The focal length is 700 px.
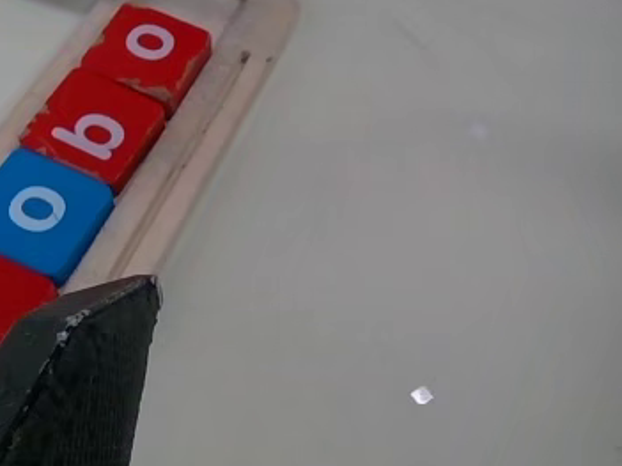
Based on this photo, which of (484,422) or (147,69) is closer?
(484,422)

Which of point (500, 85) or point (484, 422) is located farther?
point (500, 85)

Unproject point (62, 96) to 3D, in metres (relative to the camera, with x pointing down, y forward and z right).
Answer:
(-0.041, 0.211, -0.074)

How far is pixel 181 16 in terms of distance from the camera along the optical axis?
0.795 feet

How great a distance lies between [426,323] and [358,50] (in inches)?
4.00

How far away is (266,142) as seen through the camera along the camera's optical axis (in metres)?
0.22

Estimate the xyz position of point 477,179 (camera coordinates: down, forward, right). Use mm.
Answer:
(-17, 218, 52)

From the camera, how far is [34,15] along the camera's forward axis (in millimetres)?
237

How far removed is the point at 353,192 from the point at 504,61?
77 millimetres

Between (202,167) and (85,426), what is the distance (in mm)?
145

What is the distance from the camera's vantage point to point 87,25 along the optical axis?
23.5 centimetres

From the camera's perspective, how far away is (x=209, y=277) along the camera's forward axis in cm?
19.8

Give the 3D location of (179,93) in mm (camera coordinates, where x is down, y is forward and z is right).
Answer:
(-43, 219, -40)

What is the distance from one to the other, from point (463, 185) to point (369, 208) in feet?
0.10

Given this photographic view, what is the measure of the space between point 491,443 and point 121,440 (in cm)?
11.8

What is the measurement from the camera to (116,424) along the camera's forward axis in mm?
83

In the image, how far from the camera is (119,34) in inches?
8.89

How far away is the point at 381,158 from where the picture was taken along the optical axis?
22.2cm

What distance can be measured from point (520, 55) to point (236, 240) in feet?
0.40

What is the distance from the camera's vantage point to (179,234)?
0.667ft
